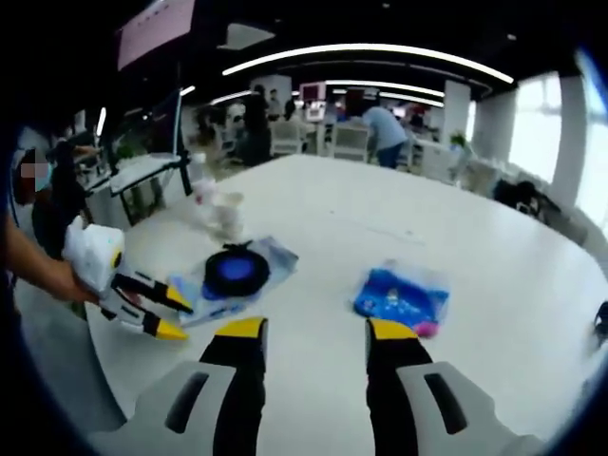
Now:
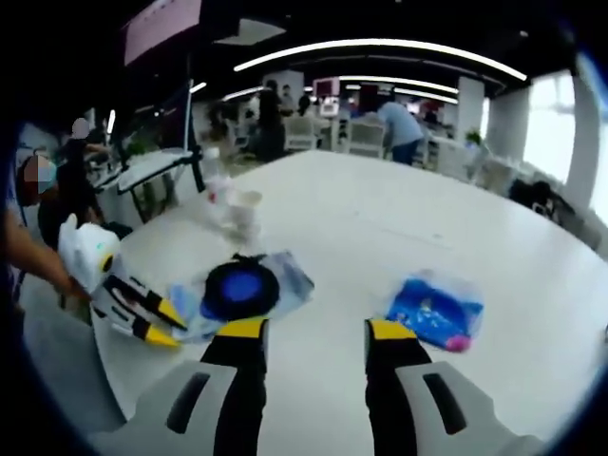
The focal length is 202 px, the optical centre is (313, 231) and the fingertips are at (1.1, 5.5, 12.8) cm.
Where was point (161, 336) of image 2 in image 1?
[169, 328]
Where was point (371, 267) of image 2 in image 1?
[344, 260]
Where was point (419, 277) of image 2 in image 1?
[384, 268]
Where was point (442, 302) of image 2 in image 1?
[409, 291]
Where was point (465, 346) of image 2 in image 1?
[432, 331]
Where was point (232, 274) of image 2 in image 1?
[226, 259]
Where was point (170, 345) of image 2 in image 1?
[178, 336]
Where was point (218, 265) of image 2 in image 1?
[212, 255]
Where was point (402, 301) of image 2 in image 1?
[369, 290]
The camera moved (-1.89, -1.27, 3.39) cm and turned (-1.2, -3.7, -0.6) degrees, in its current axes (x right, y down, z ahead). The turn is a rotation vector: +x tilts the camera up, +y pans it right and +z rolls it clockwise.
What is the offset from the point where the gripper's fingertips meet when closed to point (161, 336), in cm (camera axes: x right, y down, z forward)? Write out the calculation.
In image 1: (169, 328)
Lens distortion: too large to triangulate
Estimated depth ≈ 16.8 cm
Right of the camera ≈ -18.7 cm
Down from the camera ≈ 13.0 cm
Offset = (right, down, depth) - fingertips = (-18.7, 13.0, 16.8) - (1.1, 5.5, 12.8) = (-19.8, 7.5, 4.0) cm
Between the fingers? no
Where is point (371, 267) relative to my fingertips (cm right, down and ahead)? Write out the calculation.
In image 1: (344, 260)
Lens distortion: too large to triangulate
Estimated depth ≈ 32.1 cm
Right of the camera ≈ 9.7 cm
Down from the camera ≈ 6.0 cm
Offset = (right, down, depth) - fingertips = (9.7, 6.0, 32.1) - (1.1, 5.5, 12.8) = (8.6, 0.5, 19.3) cm
Between the fingers? no
